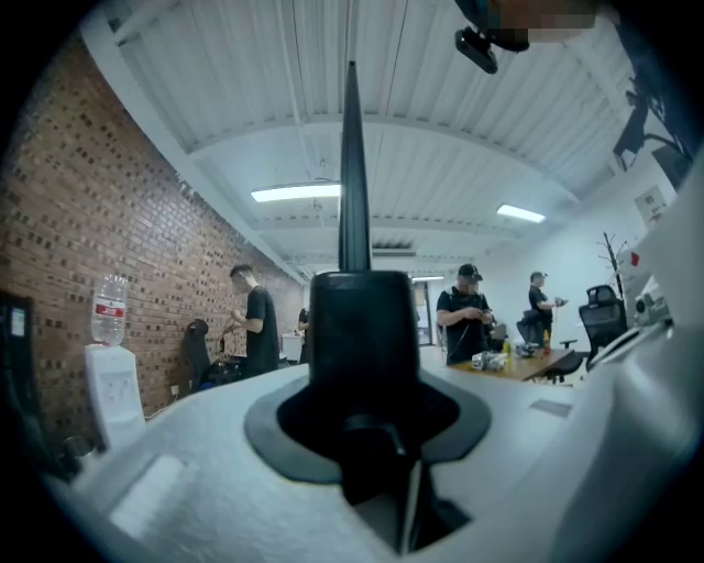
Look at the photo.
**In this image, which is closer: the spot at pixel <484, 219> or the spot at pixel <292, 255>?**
The spot at pixel <484, 219>.

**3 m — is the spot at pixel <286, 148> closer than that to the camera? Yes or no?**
Yes.

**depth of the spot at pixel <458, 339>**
1.15 m.

